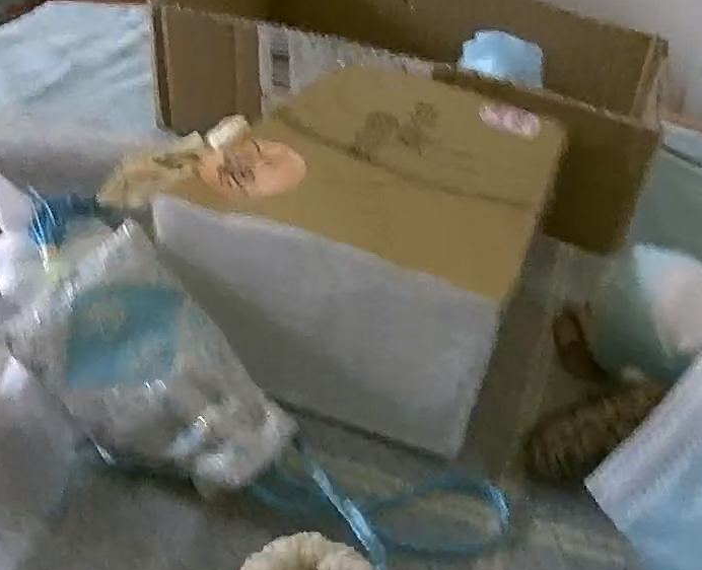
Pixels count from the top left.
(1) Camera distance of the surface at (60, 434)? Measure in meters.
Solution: 0.203 meters
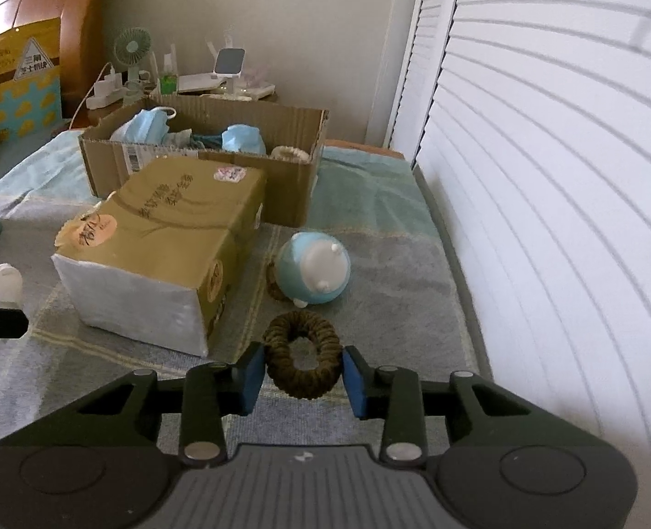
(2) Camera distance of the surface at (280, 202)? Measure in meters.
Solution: 0.275 meters
